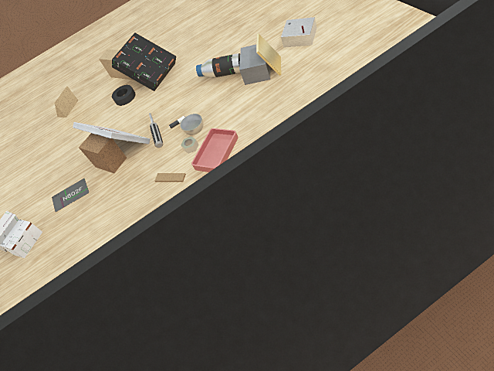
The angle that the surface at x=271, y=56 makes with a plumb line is 25 degrees.
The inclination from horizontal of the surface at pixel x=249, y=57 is 0 degrees.
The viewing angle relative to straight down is 41 degrees.
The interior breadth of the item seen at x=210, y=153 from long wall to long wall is 6.1 cm.
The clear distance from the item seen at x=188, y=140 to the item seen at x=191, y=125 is 1.6 cm.
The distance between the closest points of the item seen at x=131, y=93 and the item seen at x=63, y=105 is 12.9 cm.
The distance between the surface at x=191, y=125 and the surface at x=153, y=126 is 8.9 cm.
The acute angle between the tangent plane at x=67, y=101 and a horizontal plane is 90 degrees.
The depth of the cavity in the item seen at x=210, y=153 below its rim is 1.5 cm.
